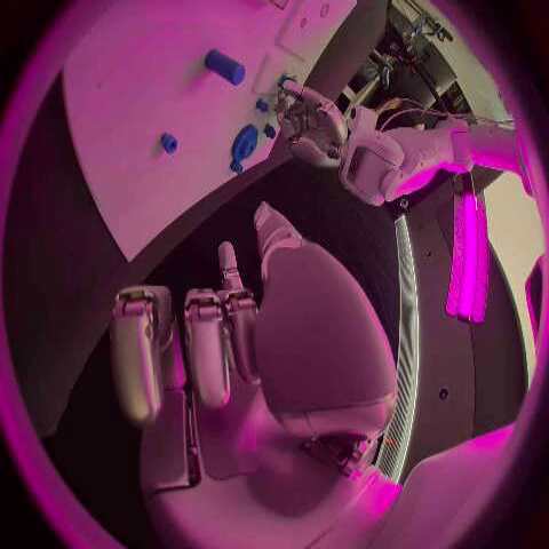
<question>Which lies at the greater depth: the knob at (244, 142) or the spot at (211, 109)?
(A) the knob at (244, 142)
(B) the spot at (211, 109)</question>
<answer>A</answer>
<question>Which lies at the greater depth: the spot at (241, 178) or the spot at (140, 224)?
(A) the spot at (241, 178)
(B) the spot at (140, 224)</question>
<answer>A</answer>
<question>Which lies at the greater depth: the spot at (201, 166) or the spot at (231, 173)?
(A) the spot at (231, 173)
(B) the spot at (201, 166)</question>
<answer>A</answer>
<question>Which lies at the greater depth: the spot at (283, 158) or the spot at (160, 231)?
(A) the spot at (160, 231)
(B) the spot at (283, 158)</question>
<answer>B</answer>
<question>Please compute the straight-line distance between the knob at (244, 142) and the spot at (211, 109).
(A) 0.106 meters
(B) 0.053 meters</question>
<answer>A</answer>
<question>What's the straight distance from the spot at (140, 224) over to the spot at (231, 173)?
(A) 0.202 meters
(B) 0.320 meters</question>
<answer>A</answer>
